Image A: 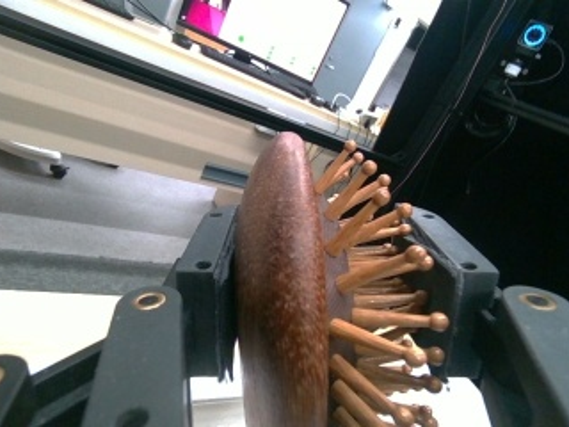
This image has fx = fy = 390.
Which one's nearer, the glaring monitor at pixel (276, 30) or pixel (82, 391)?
pixel (82, 391)

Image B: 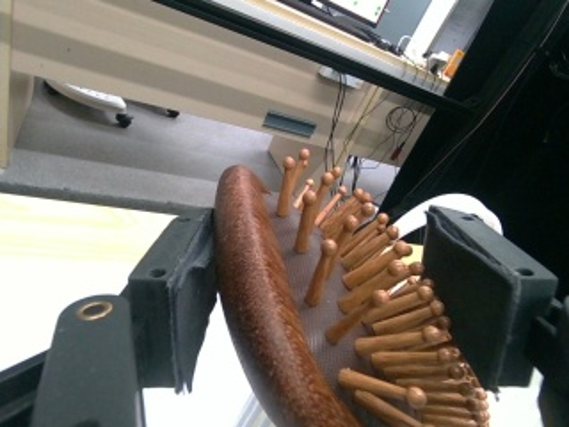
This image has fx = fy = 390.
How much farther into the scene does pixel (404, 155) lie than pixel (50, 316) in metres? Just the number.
1.46

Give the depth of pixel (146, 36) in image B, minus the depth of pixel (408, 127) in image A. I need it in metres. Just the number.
-0.17

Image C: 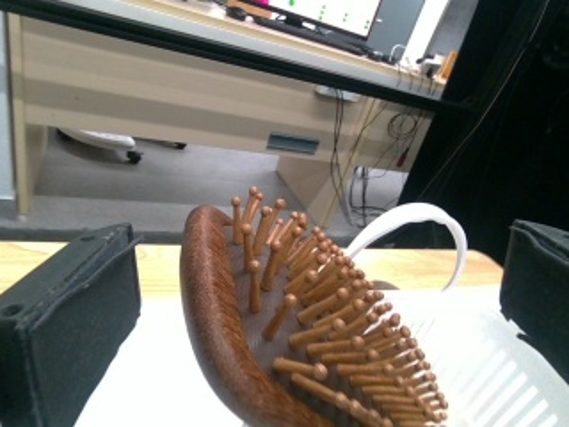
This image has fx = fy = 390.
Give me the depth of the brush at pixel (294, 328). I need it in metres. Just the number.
0.10

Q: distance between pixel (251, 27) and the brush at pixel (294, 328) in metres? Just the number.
1.28

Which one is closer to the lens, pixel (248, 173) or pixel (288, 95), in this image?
pixel (288, 95)

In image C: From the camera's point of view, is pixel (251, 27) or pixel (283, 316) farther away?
pixel (251, 27)

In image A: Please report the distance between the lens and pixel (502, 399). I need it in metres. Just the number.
0.07

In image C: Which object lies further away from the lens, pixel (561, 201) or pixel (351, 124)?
pixel (351, 124)

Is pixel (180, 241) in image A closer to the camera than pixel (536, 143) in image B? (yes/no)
no

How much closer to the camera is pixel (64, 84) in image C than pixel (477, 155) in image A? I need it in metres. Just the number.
0.22

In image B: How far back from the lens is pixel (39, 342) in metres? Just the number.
0.20

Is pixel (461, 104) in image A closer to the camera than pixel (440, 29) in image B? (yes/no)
yes

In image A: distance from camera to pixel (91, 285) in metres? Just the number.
1.18

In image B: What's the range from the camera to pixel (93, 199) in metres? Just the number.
1.23

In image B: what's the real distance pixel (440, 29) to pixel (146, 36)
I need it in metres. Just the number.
3.86

